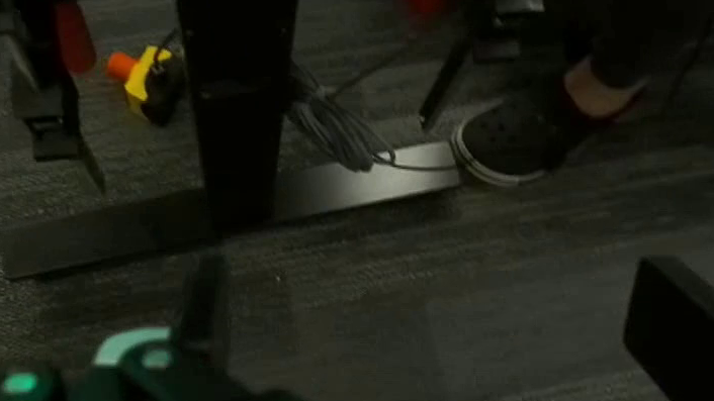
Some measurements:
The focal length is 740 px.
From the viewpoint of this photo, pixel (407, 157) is 103.4 centimeters away.
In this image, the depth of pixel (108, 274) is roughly 97.5 centimeters.
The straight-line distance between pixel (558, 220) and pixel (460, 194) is 14.2 centimeters.
